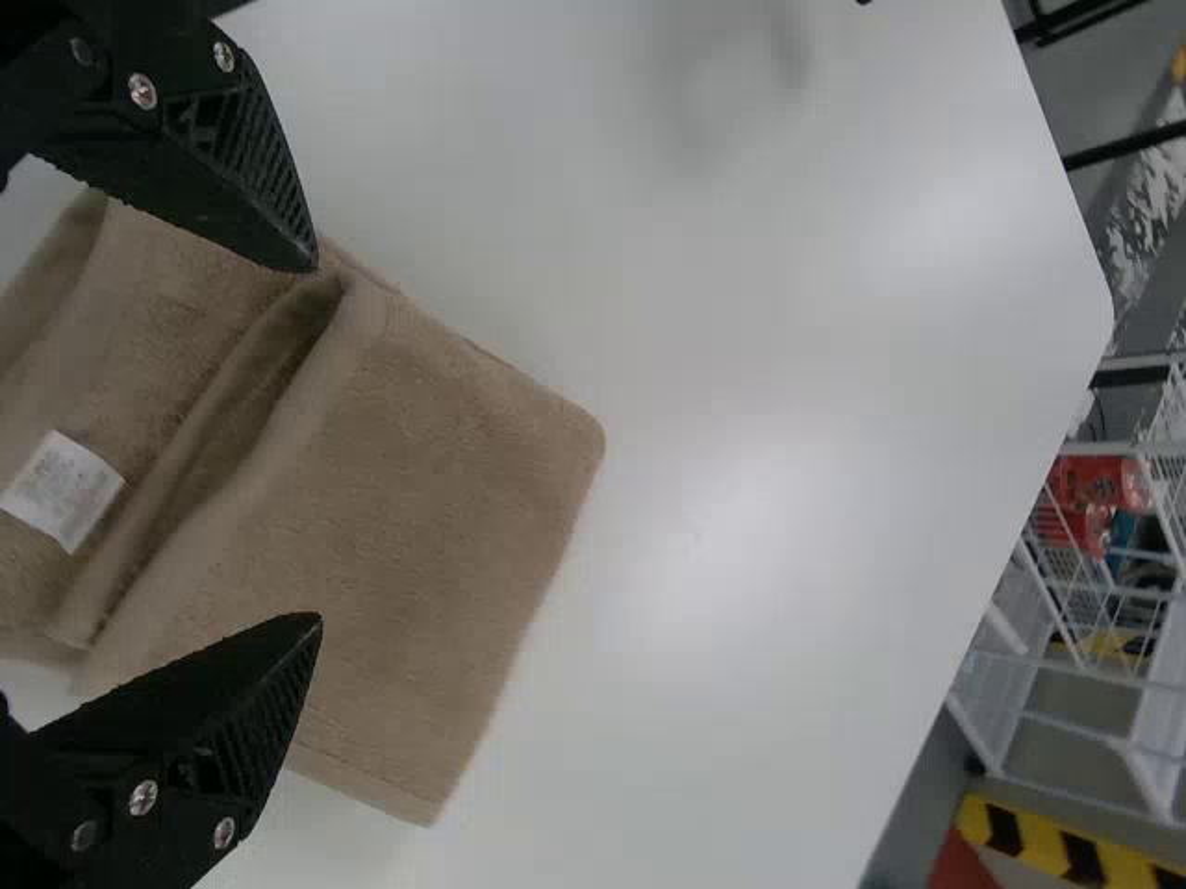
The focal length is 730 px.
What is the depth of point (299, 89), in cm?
30.3
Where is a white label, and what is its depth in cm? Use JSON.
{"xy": [65, 489], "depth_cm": 23.7}
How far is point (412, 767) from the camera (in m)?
0.269
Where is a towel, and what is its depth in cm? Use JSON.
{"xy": [438, 538], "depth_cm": 28.4}
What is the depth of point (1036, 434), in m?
0.660
